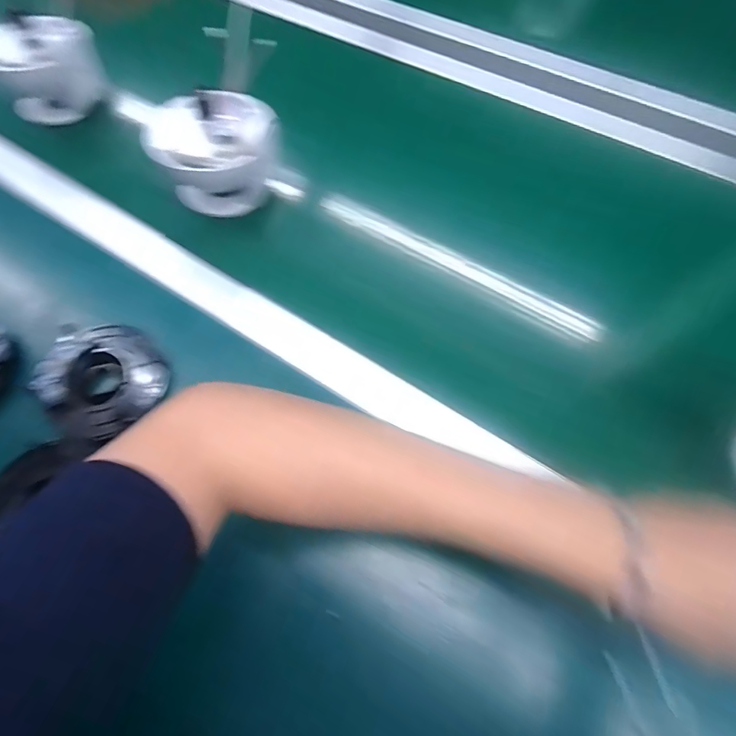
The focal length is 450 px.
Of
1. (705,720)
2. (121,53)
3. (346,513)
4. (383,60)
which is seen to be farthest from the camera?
(121,53)

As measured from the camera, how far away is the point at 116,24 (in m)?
0.69

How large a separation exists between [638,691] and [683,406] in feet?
2.48

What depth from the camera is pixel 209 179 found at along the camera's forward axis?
437 millimetres

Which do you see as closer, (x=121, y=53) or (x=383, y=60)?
(x=383, y=60)

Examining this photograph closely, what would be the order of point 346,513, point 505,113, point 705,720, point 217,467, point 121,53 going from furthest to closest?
point 121,53 → point 505,113 → point 705,720 → point 346,513 → point 217,467

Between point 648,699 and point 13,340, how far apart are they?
1.789ft

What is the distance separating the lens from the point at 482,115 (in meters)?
0.53

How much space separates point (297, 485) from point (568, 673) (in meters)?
0.29

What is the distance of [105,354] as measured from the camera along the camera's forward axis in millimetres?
367

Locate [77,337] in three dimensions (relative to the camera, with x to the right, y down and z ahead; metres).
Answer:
(-0.257, -0.028, 0.357)

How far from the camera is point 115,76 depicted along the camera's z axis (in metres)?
0.76

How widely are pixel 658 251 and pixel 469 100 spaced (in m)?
0.36

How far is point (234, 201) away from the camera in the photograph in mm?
454

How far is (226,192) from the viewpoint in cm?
44.4

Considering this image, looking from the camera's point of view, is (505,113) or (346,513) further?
(505,113)

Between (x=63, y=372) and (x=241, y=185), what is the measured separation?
248mm

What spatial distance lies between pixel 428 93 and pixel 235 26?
0.766 feet

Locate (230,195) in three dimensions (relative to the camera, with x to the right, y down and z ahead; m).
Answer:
(-0.152, -0.189, 0.447)

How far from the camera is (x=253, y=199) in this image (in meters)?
0.46

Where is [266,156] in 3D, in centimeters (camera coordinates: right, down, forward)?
(-10.4, -21.2, 41.2)

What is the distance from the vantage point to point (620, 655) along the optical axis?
36.2cm

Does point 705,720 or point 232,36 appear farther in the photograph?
point 232,36
